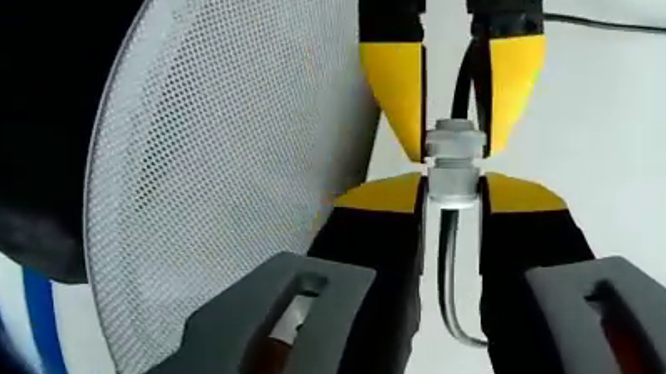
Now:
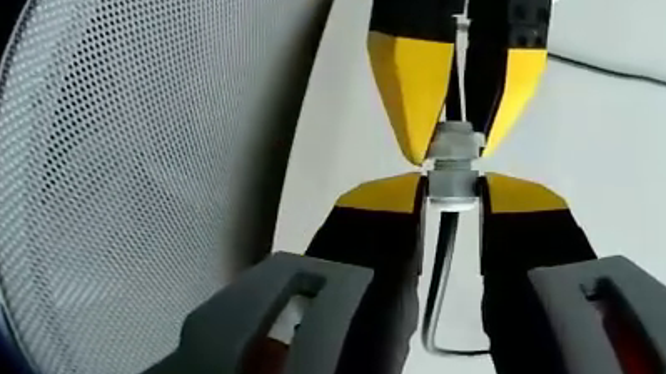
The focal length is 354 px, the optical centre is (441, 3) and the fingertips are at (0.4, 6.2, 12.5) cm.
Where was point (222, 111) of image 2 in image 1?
[305, 119]
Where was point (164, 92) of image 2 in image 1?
[248, 109]
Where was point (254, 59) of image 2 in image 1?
[332, 70]
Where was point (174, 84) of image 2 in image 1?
[256, 101]
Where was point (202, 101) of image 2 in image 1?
[285, 113]
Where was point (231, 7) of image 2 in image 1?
[303, 27]
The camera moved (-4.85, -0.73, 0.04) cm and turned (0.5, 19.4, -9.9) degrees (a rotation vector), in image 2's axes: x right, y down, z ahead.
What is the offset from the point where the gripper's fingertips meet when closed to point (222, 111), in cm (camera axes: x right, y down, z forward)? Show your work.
Match in image 1: (305, 119)
Lens distortion: too large to triangulate
Depth: about 19.9 cm
Right of the camera: about -14.8 cm
Down from the camera: about 7.3 cm
From the fingertips = (right, down, depth) - fingertips = (-14.8, 7.3, 19.9) - (0.4, 6.2, 12.5) = (-15.2, 1.1, 7.4) cm
Would the fingertips close on that exact spot? no
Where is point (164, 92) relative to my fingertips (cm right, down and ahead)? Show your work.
Match in image 1: (248, 109)
Lens distortion: too large to triangulate
Depth: about 15.3 cm
Right of the camera: about -16.0 cm
Down from the camera: about 5.1 cm
From the fingertips = (right, down, depth) - fingertips = (-16.0, 5.1, 15.3) - (0.4, 6.2, 12.5) = (-16.4, -1.1, 2.8) cm
Would the fingertips close on that exact spot? no
